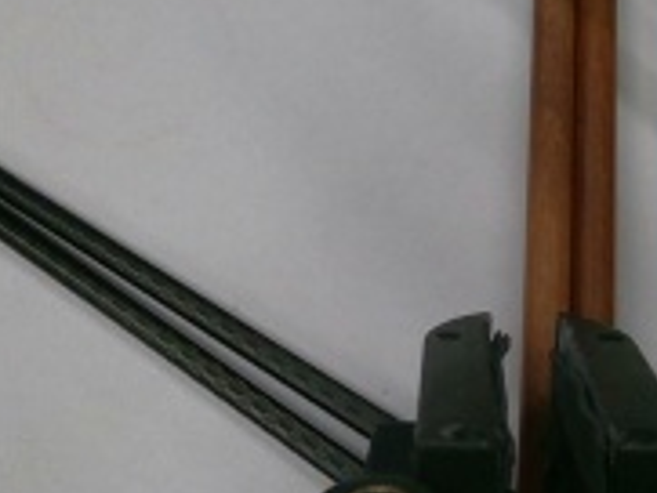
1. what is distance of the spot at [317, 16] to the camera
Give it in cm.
15.7 cm.
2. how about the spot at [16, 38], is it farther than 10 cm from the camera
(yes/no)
yes
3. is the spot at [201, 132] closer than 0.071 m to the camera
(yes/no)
no
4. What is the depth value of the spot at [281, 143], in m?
I'd estimate 0.146 m.
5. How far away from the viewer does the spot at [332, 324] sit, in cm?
Maybe 12.9 cm.
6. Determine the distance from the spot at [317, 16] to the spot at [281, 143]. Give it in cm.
2.9 cm or so.
